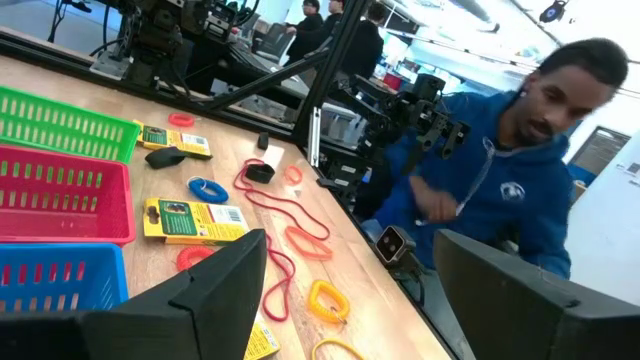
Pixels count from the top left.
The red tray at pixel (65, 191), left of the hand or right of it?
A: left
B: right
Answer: A
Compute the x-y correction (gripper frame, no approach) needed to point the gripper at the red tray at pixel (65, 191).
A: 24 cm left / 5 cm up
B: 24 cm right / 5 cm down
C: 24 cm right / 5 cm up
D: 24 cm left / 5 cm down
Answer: D
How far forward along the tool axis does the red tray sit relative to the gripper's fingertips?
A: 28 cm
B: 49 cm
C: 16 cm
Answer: C
